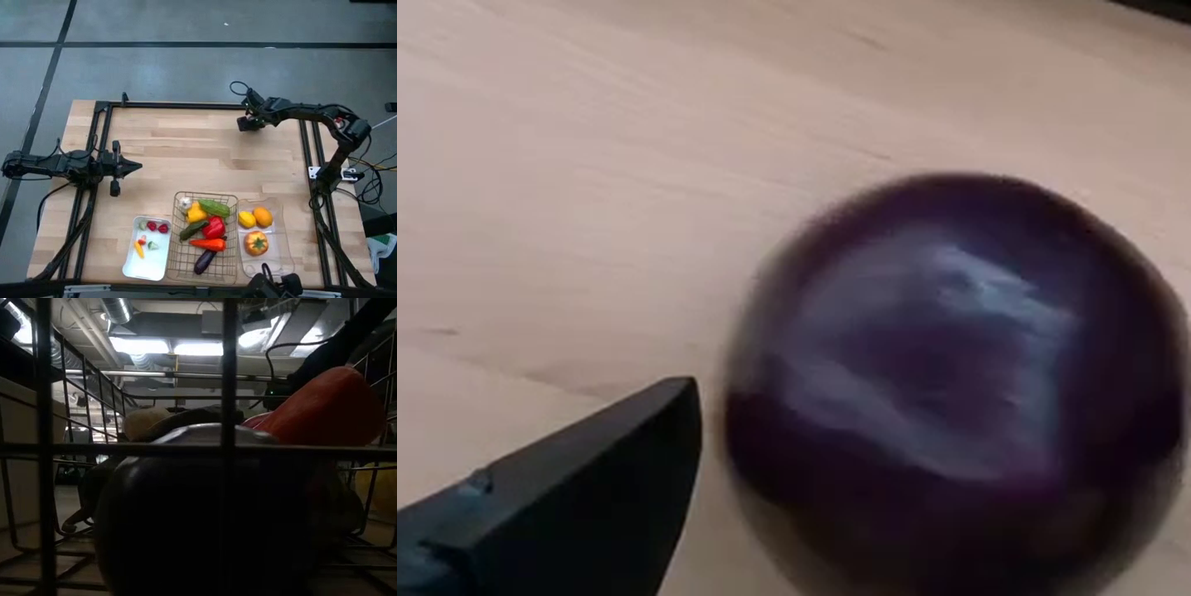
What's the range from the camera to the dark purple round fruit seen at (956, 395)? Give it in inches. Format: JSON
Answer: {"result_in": 3.4}
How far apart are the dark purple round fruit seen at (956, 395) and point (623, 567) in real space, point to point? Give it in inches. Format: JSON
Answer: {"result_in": 1.6}
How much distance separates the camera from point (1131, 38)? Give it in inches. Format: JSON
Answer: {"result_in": 5.3}
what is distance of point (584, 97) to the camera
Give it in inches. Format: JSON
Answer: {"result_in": 5.9}
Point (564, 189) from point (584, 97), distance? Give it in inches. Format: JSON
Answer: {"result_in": 0.7}
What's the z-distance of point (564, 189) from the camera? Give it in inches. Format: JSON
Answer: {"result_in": 5.9}
